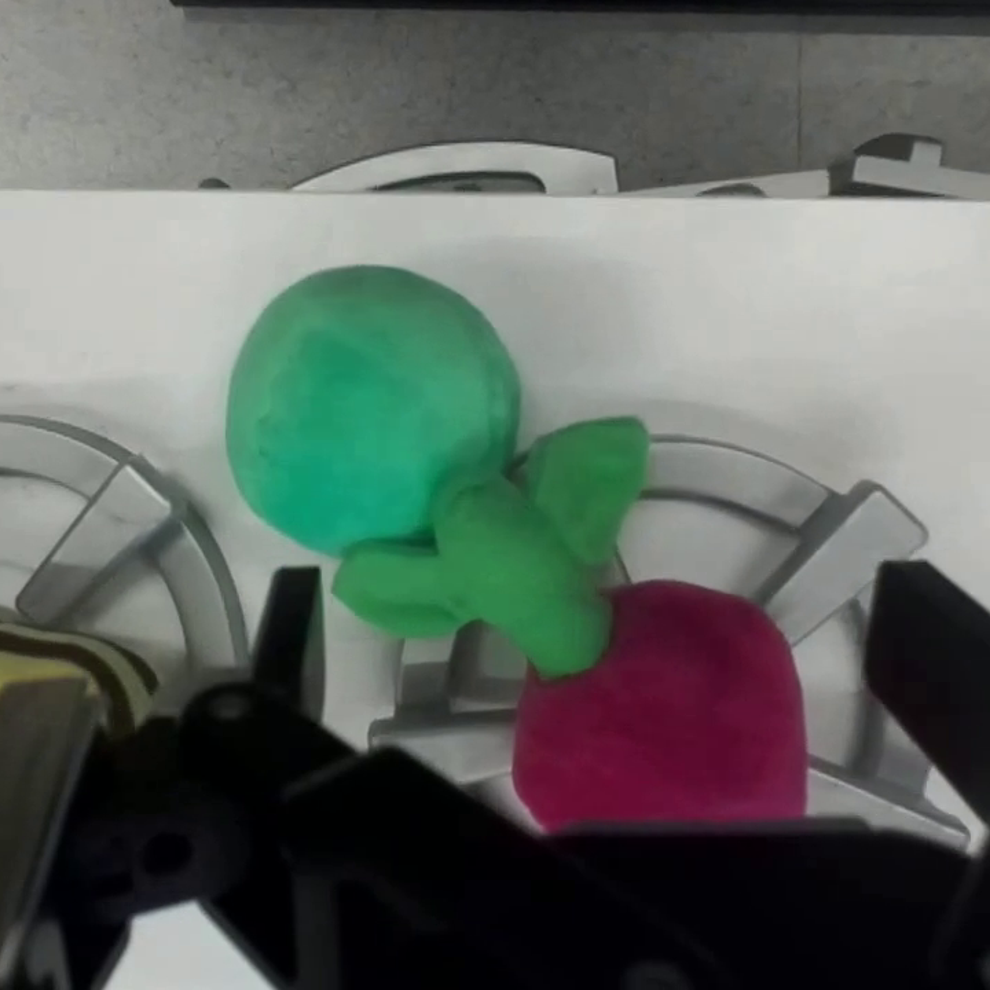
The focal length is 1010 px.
Input: Rotating the image by a full turn, which half holds the beetroot plushie seen at x=662, y=737, right or left? Answer in JSON.
Output: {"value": "right"}
Input: One person says the green ball seen at x=374, y=376 is left of the beetroot plushie seen at x=662, y=737 in the camera view; another says right. Which word did the mistaken person use: left or right? Answer in JSON.
Output: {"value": "right"}
